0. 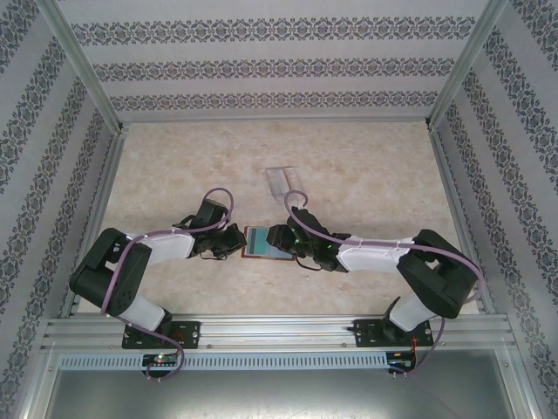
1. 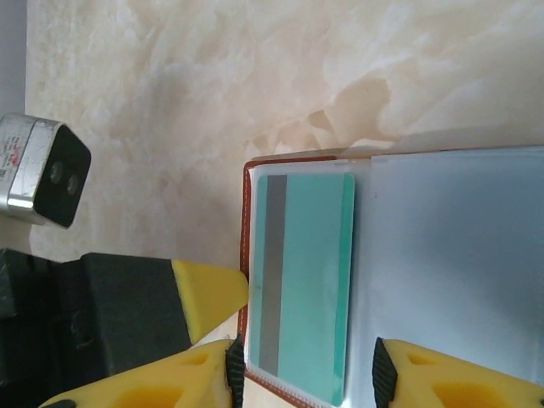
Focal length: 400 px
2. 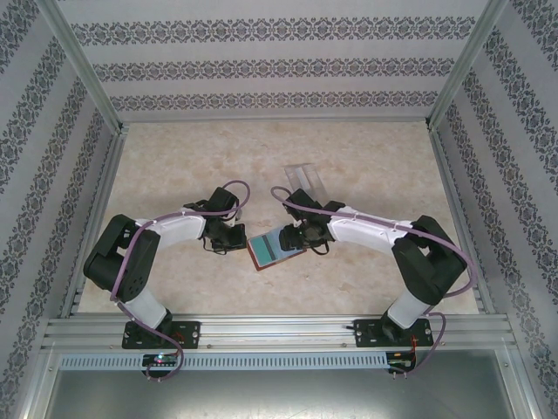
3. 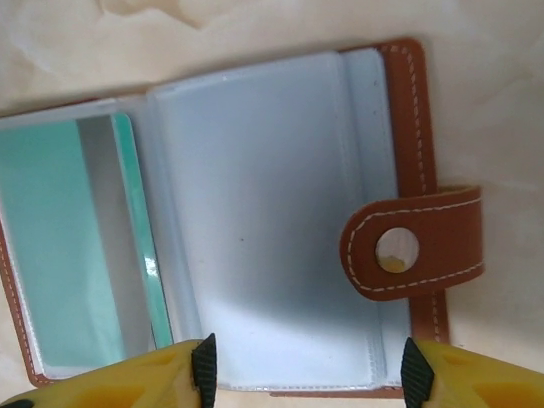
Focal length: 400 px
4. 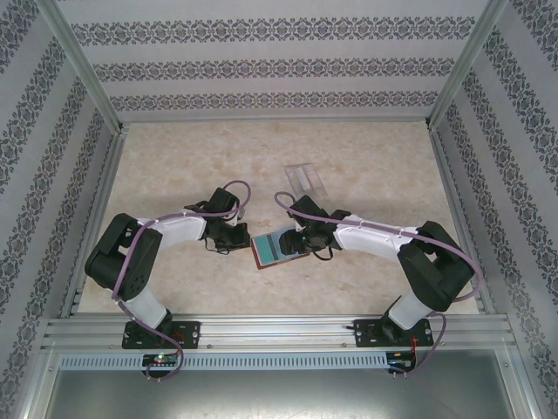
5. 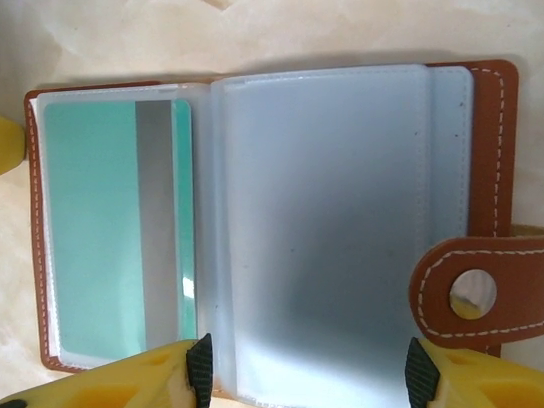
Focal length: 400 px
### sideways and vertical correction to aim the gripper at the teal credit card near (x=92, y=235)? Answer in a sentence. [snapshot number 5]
To face the teal credit card near (x=92, y=235) head-on, the hand should translate 7.2 centimetres to the left and 0.8 centimetres up.

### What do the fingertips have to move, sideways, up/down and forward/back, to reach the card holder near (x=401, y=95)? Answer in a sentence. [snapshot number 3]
The end effector reaches the card holder near (x=401, y=95) with its fingertips after moving 2.6 centimetres to the right, 5.4 centimetres up and 4.2 centimetres forward.

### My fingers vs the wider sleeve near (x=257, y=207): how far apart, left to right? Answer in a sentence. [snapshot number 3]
To line the gripper up with the wider sleeve near (x=257, y=207), it needs to move 1.5 centimetres to the left.

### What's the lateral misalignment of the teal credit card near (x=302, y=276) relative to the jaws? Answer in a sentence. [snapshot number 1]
The left/right displacement of the teal credit card near (x=302, y=276) relative to the tool tip is 0.2 centimetres to the left.

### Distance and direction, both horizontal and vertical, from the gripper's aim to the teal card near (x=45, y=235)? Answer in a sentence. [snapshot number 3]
For the TCP to aim directly at the teal card near (x=45, y=235), the required in-plane correction is 9.0 centimetres to the left and 0.6 centimetres up.

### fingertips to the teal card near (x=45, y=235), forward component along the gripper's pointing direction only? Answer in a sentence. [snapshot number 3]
The forward distance from the fingertips along the gripper's pointing direction to the teal card near (x=45, y=235) is 4.9 centimetres.

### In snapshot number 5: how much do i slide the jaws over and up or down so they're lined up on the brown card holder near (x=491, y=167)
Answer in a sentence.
In the wrist camera view, aligning the jaws with the brown card holder near (x=491, y=167) takes a move of 4.6 centimetres to the right and 3.9 centimetres up.

